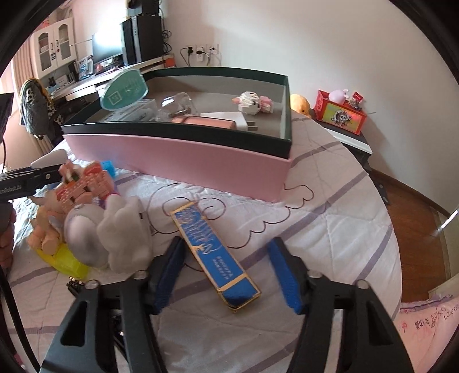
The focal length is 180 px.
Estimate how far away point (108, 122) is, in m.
0.12
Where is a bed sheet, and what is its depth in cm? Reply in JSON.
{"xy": [330, 217], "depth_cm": 12.7}
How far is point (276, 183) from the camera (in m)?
0.12
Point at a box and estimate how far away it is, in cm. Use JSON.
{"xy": [228, 277], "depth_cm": 9.0}
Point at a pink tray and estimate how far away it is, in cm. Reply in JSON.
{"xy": [238, 171], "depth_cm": 12.5}
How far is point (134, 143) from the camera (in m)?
0.13
